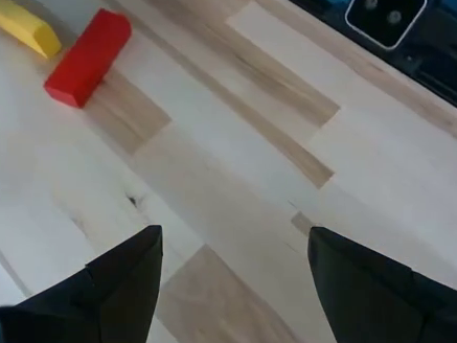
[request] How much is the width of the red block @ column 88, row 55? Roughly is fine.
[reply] Best guess: 3 centimeters.
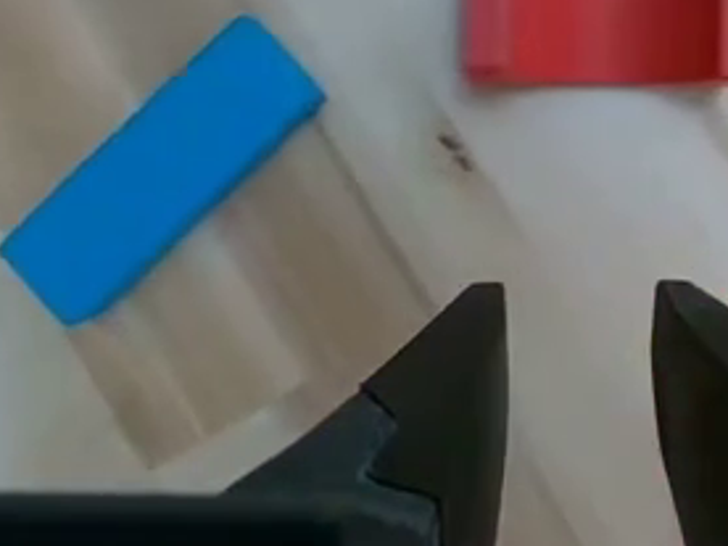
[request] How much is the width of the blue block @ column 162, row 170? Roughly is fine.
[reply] Best guess: 3 centimeters.
